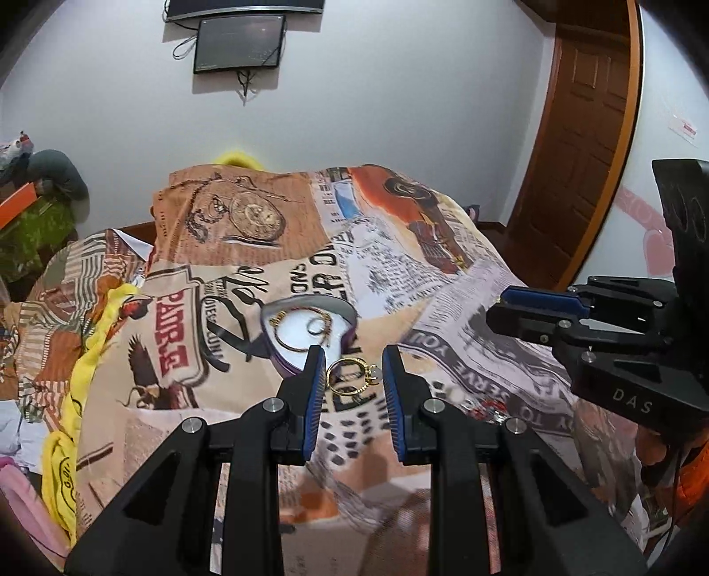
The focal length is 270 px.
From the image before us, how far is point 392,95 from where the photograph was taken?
47.44 inches

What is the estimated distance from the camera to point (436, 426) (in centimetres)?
7.0

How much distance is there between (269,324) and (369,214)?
0.444 metres

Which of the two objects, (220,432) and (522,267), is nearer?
(220,432)

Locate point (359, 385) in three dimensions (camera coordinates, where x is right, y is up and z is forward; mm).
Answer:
(4, -97, 252)

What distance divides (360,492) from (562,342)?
0.527 feet

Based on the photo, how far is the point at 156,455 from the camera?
0.049m

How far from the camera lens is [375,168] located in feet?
2.581

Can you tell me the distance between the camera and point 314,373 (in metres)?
0.100

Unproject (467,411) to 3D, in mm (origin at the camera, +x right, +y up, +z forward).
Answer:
(95, -108, 200)

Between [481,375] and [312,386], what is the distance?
0.207 m

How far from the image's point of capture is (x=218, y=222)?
0.468 metres

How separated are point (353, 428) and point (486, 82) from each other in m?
1.984

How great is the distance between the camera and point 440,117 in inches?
53.82

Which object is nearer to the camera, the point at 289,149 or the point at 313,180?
the point at 313,180

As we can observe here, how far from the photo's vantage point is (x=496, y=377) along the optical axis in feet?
0.761

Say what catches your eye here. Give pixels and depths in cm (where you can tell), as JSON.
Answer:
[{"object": "wooden door", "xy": [576, 146]}, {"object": "yellow cloth", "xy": [84, 381]}, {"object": "small stone", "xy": [374, 375], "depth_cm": 25.8}, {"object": "purple heart-shaped box", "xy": [306, 330], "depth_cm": 27.1}]

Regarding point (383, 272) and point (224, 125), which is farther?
point (224, 125)
